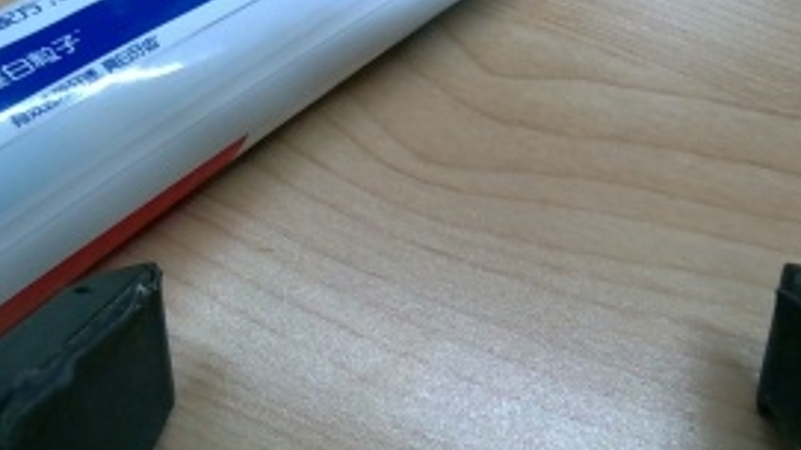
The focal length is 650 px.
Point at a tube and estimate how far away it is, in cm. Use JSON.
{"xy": [104, 63], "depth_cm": 9.5}
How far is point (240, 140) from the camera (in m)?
0.109
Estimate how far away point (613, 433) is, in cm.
9.8
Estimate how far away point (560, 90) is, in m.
0.127
